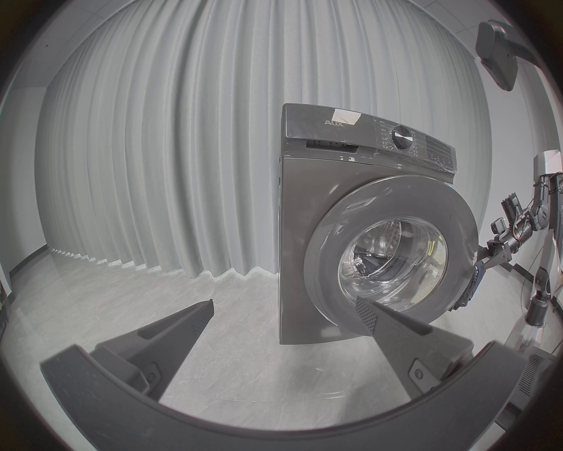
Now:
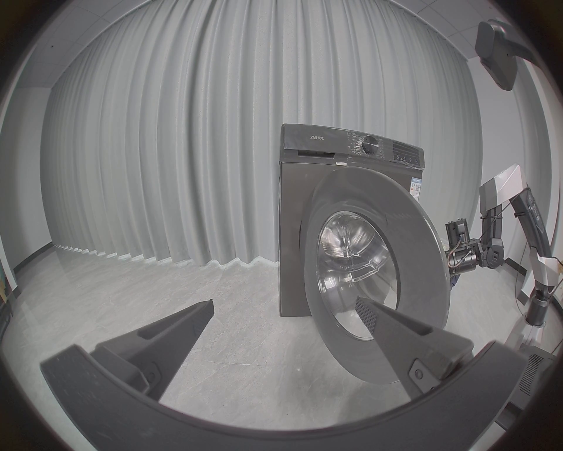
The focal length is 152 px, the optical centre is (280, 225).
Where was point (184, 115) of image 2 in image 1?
[170, 108]
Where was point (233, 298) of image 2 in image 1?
[226, 319]
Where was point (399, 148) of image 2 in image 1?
[433, 145]
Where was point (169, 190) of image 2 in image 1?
[155, 192]
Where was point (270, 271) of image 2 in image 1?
[269, 285]
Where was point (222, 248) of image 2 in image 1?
[214, 258]
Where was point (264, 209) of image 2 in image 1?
[262, 215]
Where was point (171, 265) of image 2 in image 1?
[161, 274]
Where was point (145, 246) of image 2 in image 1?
[135, 253]
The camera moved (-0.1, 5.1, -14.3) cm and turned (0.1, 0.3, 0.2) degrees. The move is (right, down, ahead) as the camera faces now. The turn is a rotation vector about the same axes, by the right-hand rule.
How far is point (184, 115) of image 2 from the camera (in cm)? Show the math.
In image 1: (170, 108)
Lens distortion: too large to triangulate
Estimated depth ≈ 73.6 cm
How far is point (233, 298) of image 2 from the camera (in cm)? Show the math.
In image 1: (226, 319)
Lens distortion: too large to triangulate
Estimated depth ≈ 81.1 cm
